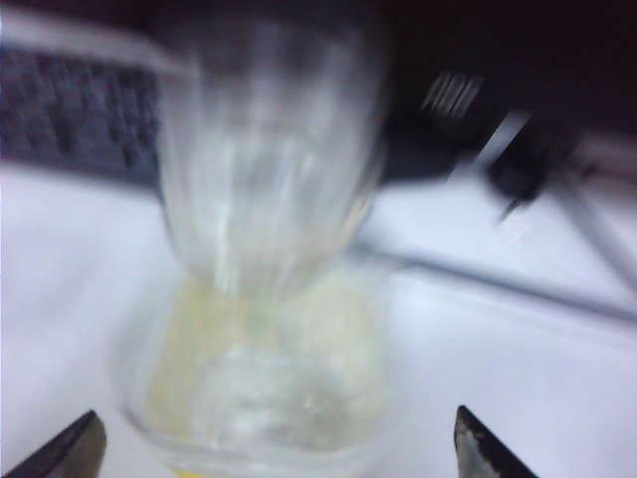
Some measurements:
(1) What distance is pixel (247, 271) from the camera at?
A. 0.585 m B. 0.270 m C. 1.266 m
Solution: B.
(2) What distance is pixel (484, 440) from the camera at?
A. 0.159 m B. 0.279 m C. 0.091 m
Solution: C.
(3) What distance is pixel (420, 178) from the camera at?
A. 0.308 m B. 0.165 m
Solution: A.
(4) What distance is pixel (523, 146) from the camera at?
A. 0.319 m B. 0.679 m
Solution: A.
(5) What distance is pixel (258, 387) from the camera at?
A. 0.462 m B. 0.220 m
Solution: B.
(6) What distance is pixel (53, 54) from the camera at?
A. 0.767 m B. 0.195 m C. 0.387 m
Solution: C.
